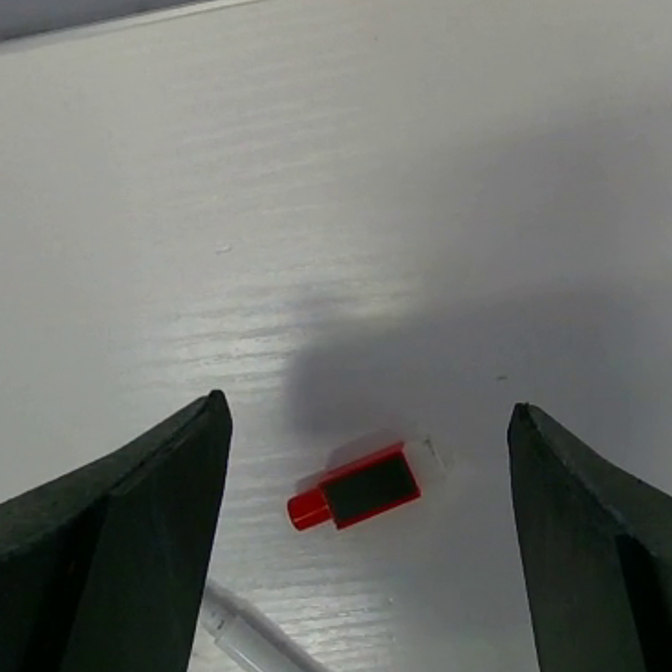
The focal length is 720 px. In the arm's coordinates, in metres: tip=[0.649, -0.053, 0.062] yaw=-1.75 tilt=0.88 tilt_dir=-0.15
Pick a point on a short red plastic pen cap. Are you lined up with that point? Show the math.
Short red plastic pen cap: at (357, 489)
Where the gripper would land if it went straight down: (382, 399)
Offset right in the image ≈ -0.005 m
Offset up in the image ≈ -0.022 m
Image right, in the arm's axes = (cos(yaw), sin(yaw)) = (cos(-1.75), sin(-1.75)) = (-0.178, -0.984)
Image up, in the arm's axes = (-sin(yaw), cos(yaw)) = (0.984, -0.178)
Move = offset right * image right + offset up * image up = -0.005 * (-0.178, -0.984) + (-0.022) * (0.984, -0.178) = (-0.021, 0.009) m
Goal = tip + move = (0.649, -0.053) + (-0.021, 0.009) = (0.628, -0.044) m
Distance to move = sqrt((-0.021)^2 + 0.009^2) = 0.023 m
Lined up (within 0.02 m)? 0.023 >= 0.02, so no
